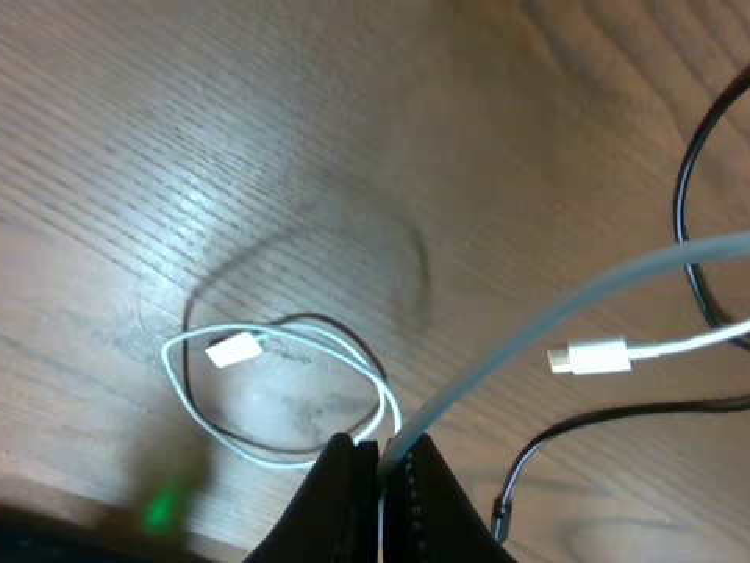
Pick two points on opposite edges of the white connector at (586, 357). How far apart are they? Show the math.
Actual size ≈ 4.3 cm
Edge pixels: (551, 361), (628, 353)
Size in pixels = √((628 - 551)² + (361 - 353)²) = 77 px
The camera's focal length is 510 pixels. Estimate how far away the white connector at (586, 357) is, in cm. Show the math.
Distance from the camera = focal length × actual size / size in pixels = 510 × 4.3 / 77 = 28.5 cm
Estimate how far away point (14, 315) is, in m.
0.25
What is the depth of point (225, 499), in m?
0.32
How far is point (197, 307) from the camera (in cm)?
25.0
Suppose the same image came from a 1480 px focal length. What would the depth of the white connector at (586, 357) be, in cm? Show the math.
Distance from the camera = focal length × actual size / size in pixels = 1480 × 4.3 / 77 = 82.6 cm
